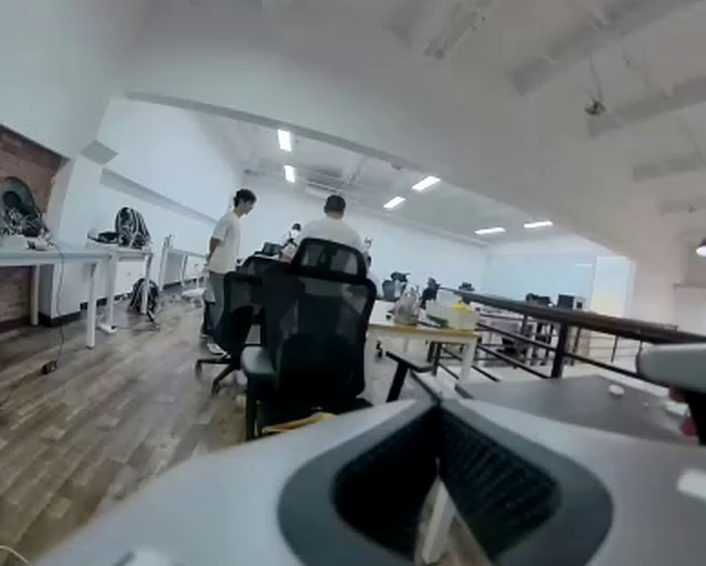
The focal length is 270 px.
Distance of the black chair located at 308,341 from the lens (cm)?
I'd say 120.2 cm.
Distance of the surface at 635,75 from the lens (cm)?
I'd say 140.4 cm.
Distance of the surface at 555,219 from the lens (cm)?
I'd say 286.8 cm.
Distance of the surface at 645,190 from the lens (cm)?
I'd say 301.9 cm.
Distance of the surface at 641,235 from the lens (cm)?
I'd say 327.4 cm.
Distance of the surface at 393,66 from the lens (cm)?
I'd say 229.8 cm.
